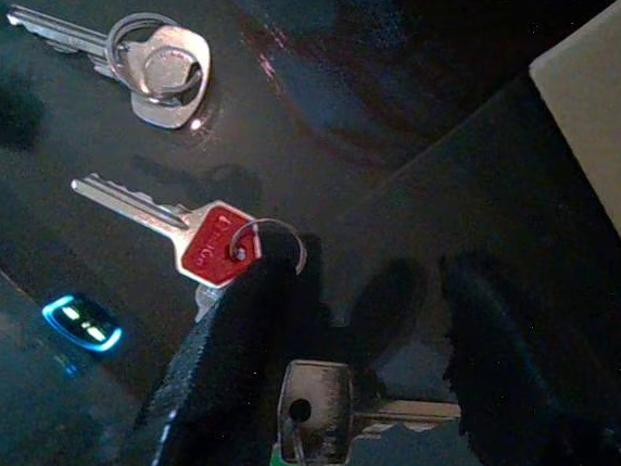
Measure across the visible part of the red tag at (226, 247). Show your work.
True size: about 1.9 cm
Edges: (206, 281), (245, 215)
Apparent size = sqrt((245 - 206)^2 + (281 - 215)^2) = 77 px
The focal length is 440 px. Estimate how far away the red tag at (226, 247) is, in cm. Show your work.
Depth = focal length * true size / apparent size = 440 * 1.9 / 77 = 10.9 cm
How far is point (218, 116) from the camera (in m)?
0.129
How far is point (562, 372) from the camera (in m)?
0.066
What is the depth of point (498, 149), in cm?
13.1
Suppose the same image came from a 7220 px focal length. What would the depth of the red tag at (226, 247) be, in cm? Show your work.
Depth = focal length * true size / apparent size = 7220 * 1.9 / 77 = 178.2 cm
